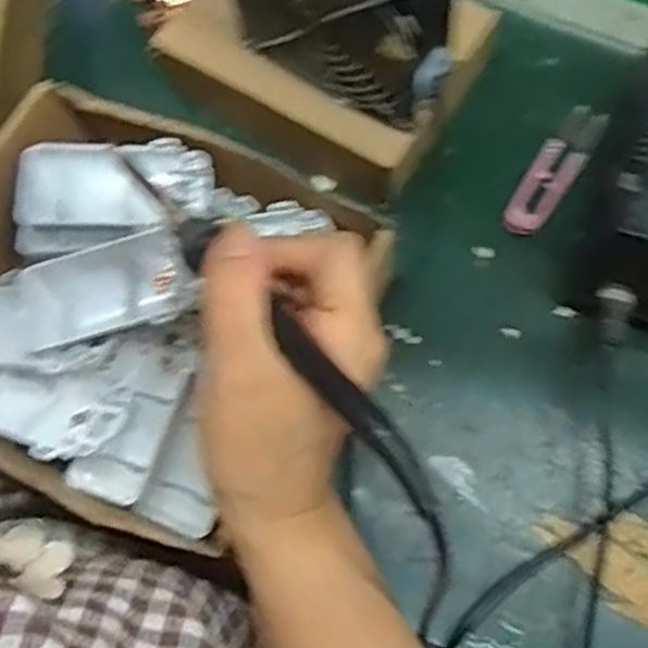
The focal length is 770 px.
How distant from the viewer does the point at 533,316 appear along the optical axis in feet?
1.46

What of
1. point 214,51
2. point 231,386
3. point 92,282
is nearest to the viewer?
point 231,386

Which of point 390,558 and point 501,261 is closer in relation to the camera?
point 390,558

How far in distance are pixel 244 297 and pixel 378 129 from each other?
0.21 metres

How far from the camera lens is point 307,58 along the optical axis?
1.350 ft

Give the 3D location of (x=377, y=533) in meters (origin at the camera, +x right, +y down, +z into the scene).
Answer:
(0.029, 0.109, 0.407)

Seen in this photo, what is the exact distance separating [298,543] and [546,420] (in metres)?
0.18

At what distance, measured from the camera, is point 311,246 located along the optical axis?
290 mm

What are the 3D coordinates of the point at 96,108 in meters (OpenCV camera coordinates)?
(-0.125, -0.119, 0.428)

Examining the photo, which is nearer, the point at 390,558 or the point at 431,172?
the point at 390,558

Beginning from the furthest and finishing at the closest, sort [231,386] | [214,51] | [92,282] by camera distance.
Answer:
[214,51] → [92,282] → [231,386]

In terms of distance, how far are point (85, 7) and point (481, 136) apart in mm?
286

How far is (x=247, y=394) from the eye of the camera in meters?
0.28

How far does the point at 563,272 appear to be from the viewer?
45.2 centimetres

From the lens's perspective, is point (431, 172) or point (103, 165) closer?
point (103, 165)

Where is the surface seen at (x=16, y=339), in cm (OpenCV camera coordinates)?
(-15.2, 0.7, 39.7)

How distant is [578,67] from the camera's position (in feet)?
1.60

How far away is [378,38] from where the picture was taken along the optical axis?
37.8cm

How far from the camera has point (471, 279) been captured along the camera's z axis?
0.45 meters

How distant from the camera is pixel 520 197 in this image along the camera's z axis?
455 mm

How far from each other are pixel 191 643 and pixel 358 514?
125mm

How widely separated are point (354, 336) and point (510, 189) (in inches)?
8.85

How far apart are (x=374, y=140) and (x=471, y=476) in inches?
7.93
